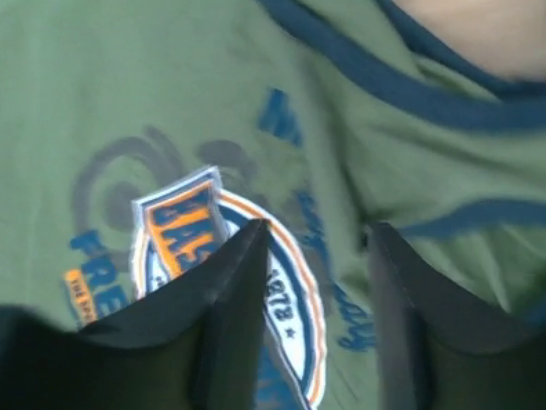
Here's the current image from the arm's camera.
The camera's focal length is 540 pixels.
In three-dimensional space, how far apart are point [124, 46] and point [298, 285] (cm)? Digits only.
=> 18.2
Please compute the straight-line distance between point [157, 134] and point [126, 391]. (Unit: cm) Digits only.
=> 30.1
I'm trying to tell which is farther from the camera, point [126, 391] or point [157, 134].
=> point [157, 134]
